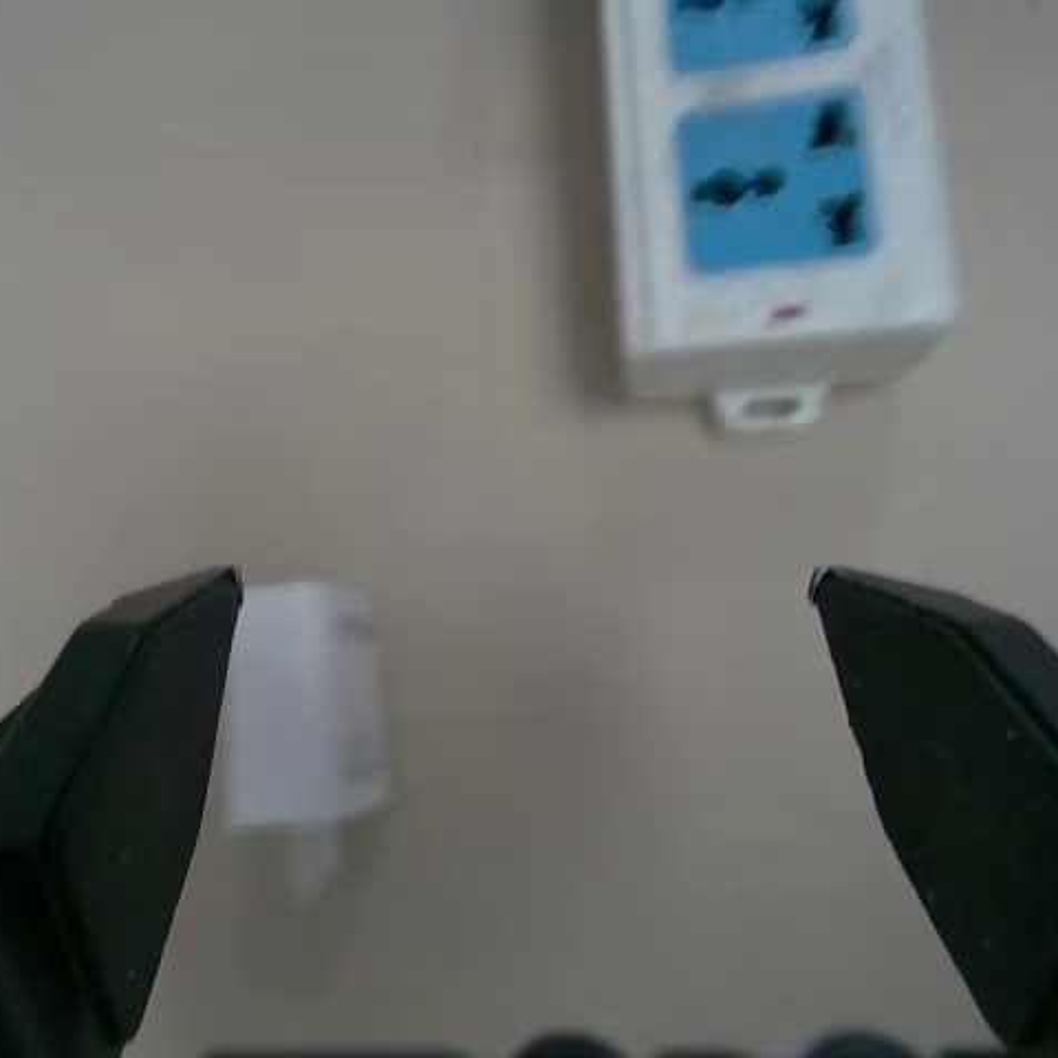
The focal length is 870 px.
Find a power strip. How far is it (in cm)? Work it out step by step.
Location: (787, 274)
Opposite edges: (617, 219), (945, 200)
Span in pixels = √((945 − 617)² + (219 − 200)²) = 329 px
True span ≈ 5.5 cm
Depth = focal length × true span / span in pixels = 870 × 5.5 / 329 = 14.5 cm
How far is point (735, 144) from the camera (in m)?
0.156
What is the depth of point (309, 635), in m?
0.172
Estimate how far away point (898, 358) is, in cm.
15.9
